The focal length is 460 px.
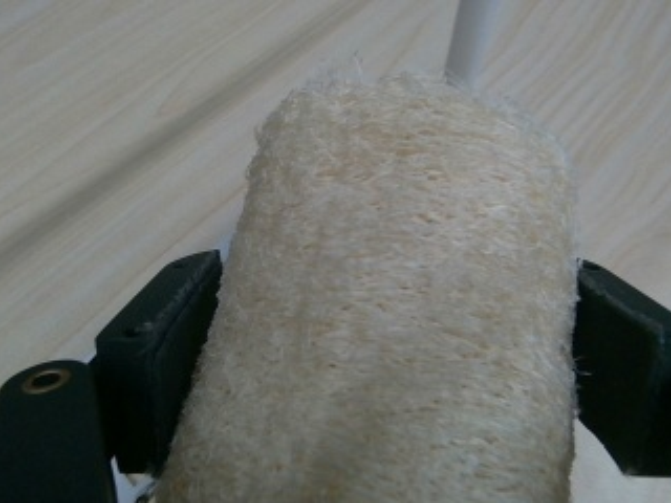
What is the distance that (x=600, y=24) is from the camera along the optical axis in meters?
0.195

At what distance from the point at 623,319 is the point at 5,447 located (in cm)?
8.6

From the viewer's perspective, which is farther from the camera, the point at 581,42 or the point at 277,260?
the point at 581,42

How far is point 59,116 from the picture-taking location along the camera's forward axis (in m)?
0.177

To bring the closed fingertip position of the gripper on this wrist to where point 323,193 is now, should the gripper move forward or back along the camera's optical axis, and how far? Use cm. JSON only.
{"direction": "back", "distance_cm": 4.7}

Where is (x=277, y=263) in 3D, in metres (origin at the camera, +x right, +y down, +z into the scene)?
(-0.008, 0.002, 0.066)

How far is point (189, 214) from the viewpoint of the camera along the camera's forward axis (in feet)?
0.512

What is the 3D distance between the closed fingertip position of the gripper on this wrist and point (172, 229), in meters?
0.078

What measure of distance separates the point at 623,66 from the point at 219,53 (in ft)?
0.547

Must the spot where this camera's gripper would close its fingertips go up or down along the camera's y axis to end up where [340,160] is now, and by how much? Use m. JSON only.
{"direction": "up", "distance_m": 0.021}

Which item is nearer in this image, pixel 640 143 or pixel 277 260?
pixel 277 260

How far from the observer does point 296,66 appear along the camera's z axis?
187mm

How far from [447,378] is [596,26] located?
0.203m

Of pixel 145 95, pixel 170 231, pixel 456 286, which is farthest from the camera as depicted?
pixel 145 95

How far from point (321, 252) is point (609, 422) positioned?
0.185 ft

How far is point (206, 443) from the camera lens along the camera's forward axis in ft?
0.198

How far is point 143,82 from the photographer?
0.606 feet

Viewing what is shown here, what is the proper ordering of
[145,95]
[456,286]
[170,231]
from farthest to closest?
1. [145,95]
2. [170,231]
3. [456,286]

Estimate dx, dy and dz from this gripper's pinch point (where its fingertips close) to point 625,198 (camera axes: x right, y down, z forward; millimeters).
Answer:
(90, -26, 42)

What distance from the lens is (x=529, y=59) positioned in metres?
0.186

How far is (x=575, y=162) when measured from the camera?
0.162 meters

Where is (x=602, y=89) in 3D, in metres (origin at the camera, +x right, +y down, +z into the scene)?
(0.105, -0.064, 0.177)

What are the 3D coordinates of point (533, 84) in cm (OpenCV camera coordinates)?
(7.8, -6.6, 17.9)

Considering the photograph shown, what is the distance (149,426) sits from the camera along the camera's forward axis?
0.214 feet

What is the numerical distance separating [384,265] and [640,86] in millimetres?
177

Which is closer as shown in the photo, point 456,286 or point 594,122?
point 456,286

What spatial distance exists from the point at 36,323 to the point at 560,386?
14.5cm
